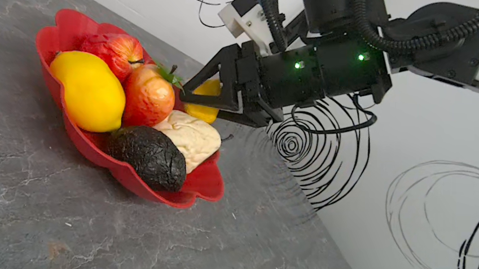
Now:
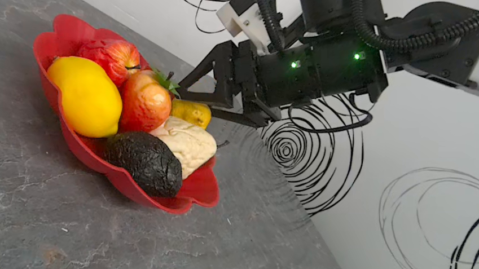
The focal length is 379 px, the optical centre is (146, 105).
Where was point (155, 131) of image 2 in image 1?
[159, 125]
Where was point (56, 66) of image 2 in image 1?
[59, 61]
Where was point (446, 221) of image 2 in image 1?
[454, 215]
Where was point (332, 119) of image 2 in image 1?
[337, 113]
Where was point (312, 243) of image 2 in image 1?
[318, 238]
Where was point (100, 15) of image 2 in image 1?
[103, 10]
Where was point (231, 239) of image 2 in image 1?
[236, 233]
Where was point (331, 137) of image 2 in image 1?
[336, 134]
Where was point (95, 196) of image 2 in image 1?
[99, 191]
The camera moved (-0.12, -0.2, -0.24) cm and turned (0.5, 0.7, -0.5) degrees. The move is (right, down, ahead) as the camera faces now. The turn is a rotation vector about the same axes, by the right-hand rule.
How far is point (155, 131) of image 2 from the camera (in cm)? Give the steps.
Match in image 1: (159, 125)
Lens distortion: small
With the camera's turn undone = (159, 125) rotated by (-0.5, -0.7, 0.5) degrees = (154, 128)
Shift in y = 128 - 131 = -3 px, too small to triangulate
Estimated depth ≈ 41.1 cm
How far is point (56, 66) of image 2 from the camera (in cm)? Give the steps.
Match in image 1: (59, 61)
Lens distortion: small
With the camera's turn undone = (59, 61) rotated by (-0.5, -0.7, 0.5) degrees = (55, 63)
Shift in y = 63 - 66 = -3 px, too small to triangulate
Estimated depth ≈ 36.1 cm
